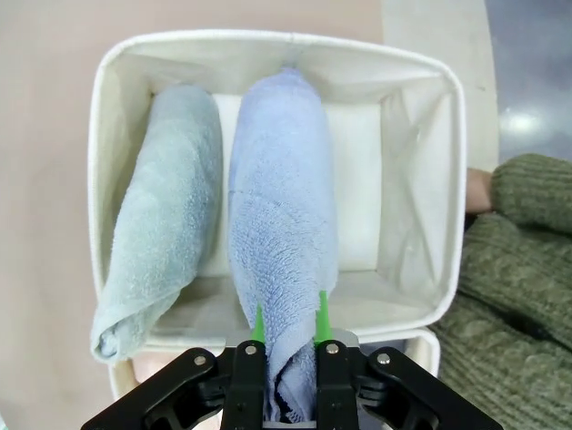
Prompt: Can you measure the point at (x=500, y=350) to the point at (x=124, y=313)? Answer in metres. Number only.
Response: 0.344

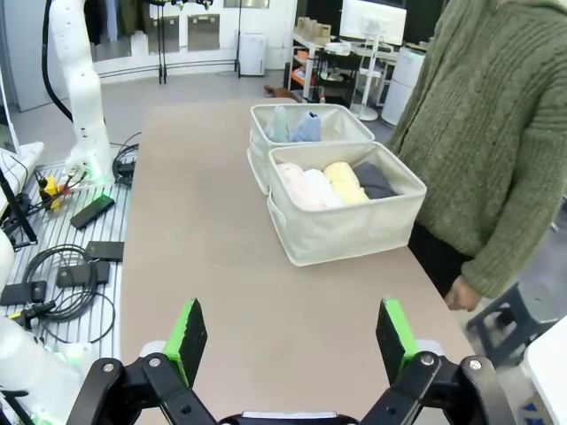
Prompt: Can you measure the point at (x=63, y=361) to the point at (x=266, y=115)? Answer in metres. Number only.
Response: 0.782

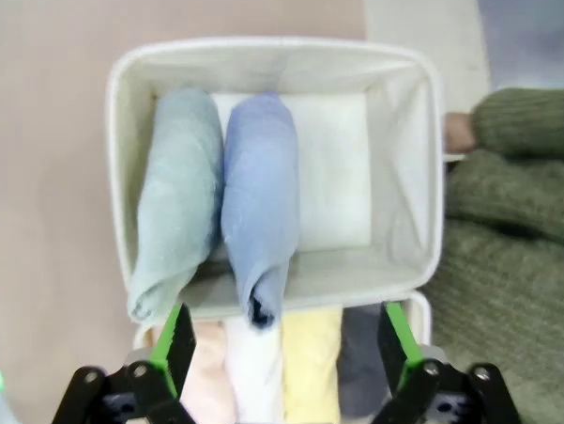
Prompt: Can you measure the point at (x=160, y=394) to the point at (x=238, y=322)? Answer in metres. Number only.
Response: 0.262

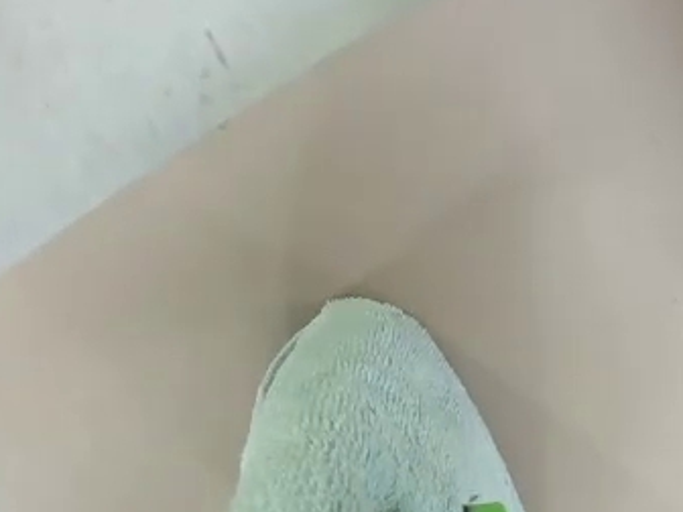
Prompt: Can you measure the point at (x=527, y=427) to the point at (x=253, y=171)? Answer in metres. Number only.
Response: 0.152

